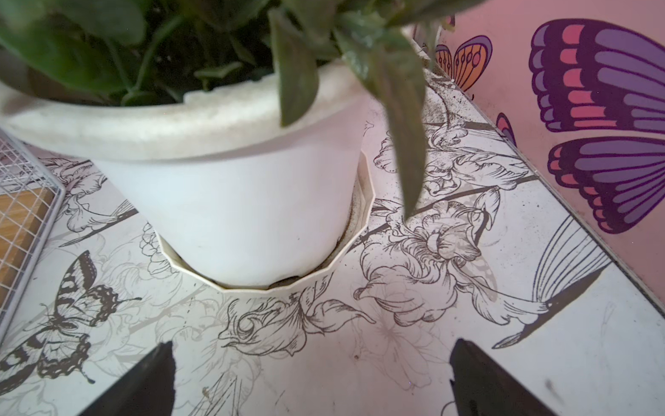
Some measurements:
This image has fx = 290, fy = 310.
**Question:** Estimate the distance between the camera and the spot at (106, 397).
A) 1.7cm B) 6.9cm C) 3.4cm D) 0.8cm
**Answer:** B

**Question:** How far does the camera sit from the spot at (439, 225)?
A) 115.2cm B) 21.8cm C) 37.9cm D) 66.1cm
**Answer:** B

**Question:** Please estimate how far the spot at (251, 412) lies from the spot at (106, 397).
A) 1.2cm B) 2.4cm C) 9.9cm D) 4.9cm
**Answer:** C

